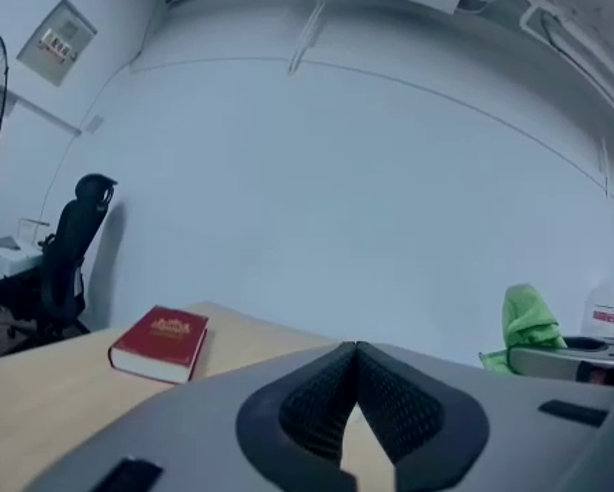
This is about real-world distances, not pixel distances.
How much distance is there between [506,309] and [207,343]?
0.666 m

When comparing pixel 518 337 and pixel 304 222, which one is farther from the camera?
pixel 304 222

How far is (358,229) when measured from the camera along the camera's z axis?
882 millimetres

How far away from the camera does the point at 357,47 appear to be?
95.0cm

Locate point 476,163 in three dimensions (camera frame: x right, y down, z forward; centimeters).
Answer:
(85.7, -43.5, 79.9)

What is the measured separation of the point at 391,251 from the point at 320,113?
0.782 m

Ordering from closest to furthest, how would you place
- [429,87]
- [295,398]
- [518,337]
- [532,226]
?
[295,398], [518,337], [532,226], [429,87]

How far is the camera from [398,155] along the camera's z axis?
87.3cm

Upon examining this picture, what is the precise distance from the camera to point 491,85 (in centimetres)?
79.0

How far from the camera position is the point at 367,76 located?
927mm

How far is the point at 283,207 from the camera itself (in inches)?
37.35

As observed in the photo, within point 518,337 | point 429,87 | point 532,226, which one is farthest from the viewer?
point 429,87

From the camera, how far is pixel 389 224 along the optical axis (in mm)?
859

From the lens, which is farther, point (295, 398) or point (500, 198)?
point (500, 198)

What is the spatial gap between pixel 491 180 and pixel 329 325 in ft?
3.617

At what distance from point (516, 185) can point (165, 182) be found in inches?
77.47

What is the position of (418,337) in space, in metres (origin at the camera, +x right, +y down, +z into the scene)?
(0.482, 0.422, 0.796)

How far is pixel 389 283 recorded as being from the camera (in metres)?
0.840

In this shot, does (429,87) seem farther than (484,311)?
Yes

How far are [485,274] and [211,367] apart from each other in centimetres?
113.2

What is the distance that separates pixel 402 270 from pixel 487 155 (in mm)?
810

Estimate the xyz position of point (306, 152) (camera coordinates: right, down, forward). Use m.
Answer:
(-0.015, -0.445, 0.950)

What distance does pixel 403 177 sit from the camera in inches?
33.95
